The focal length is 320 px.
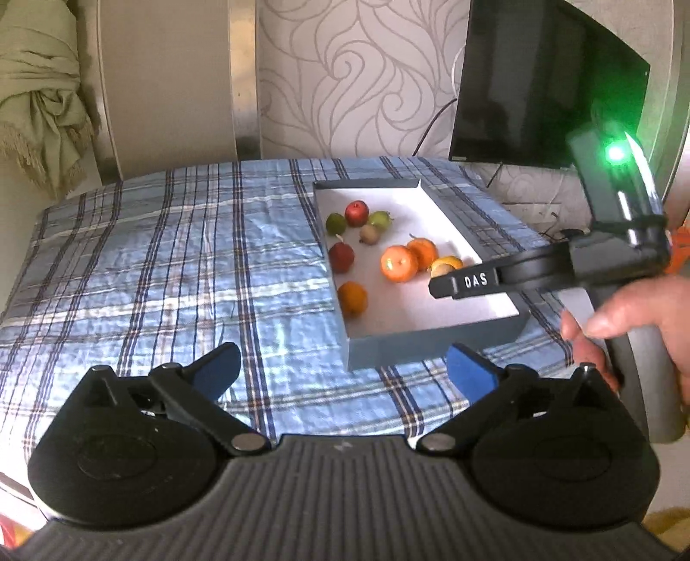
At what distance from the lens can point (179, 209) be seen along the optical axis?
1.547 feet

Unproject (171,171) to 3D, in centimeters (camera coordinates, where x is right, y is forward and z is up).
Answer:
(-31.6, 51.0, 18.1)

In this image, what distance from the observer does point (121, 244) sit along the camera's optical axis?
398 millimetres

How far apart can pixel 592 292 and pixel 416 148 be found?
26.82 inches

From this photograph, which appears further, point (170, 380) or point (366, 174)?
point (366, 174)

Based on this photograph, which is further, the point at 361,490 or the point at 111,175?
the point at 111,175

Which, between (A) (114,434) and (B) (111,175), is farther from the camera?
(B) (111,175)

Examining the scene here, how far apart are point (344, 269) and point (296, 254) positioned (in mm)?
72

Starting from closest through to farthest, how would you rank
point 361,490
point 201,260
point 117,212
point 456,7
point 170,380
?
1. point 361,490
2. point 170,380
3. point 201,260
4. point 117,212
5. point 456,7

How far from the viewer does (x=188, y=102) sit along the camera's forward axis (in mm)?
541

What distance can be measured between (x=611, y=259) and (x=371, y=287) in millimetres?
248

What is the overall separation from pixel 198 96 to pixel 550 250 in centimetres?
66.4

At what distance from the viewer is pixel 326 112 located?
683 mm

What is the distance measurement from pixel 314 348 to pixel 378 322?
6.7 centimetres

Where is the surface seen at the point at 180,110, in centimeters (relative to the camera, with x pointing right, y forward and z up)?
(-33.9, 54.6, 33.3)

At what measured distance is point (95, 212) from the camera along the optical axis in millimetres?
454

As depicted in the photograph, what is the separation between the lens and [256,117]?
1.950 ft

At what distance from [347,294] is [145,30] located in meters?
0.648

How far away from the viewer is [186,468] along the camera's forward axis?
4.7cm

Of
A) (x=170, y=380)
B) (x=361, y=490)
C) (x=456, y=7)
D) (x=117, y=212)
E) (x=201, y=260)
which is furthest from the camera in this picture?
(x=456, y=7)

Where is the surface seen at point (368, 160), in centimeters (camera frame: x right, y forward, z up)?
(5.0, 63.2, 22.6)

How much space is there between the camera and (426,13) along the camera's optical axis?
557 mm

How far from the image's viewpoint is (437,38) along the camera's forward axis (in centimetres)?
60.4
